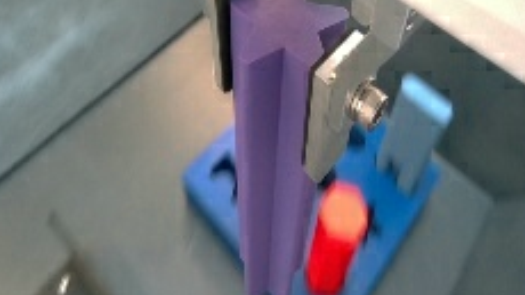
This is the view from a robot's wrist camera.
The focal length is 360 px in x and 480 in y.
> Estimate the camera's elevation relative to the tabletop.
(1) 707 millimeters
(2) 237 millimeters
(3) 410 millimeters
(3) 410 millimeters
